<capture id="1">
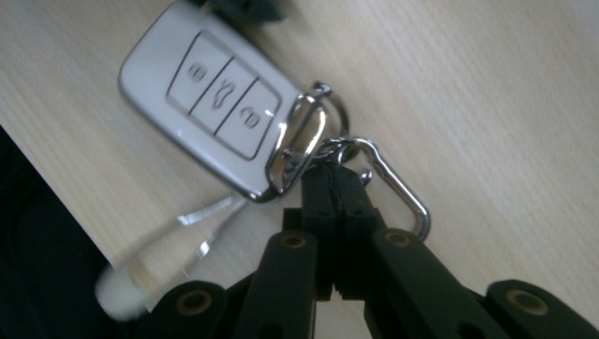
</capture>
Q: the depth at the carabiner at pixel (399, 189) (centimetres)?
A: 10.9 centimeters
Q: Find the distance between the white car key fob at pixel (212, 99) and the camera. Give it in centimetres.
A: 8.9 centimeters
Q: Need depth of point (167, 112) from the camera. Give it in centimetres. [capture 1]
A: 8.9 centimeters
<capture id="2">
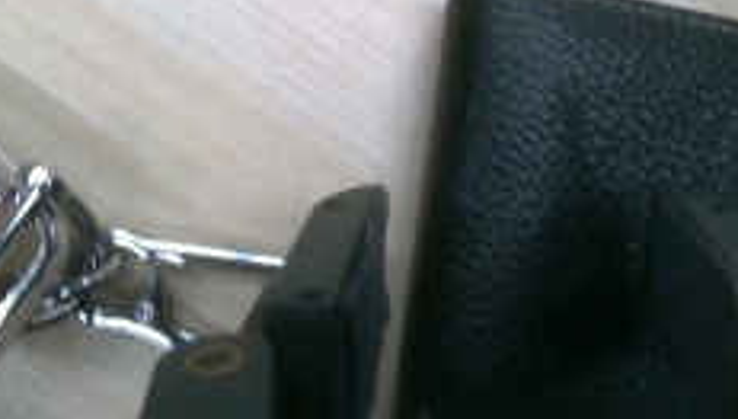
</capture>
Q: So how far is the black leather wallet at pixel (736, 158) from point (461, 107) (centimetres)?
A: 4.3 centimeters
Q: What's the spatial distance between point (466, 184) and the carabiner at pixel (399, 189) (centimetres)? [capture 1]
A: 2.3 centimeters
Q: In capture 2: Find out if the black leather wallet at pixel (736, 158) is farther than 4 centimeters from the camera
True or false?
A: true
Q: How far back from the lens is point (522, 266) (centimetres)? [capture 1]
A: 10.9 centimeters
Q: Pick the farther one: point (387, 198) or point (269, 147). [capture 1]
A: point (387, 198)
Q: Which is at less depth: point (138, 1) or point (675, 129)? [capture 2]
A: point (675, 129)
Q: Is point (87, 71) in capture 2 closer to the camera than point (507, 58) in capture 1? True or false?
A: false
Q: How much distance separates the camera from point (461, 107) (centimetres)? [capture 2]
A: 11.4 centimeters
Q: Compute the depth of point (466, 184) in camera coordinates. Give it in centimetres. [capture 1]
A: 10.7 centimeters
